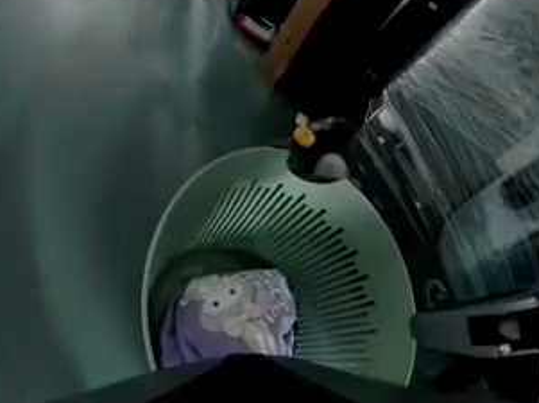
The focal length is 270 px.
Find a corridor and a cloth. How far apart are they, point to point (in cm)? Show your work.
Corridor: at (24, 162), depth ≈ 46.9 cm
Cloth: at (239, 312), depth ≈ 41.6 cm
Offset across the image ≈ 52.5 cm
Depth offset = 46.9 - 41.6 = 5.3 cm
Straight-line distance = √(offset across the image² + depth offset²) = √(52.5² + 5.3²) = 52.8 cm
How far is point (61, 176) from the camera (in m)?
0.492
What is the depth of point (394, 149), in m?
0.529
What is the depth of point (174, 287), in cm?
48.1
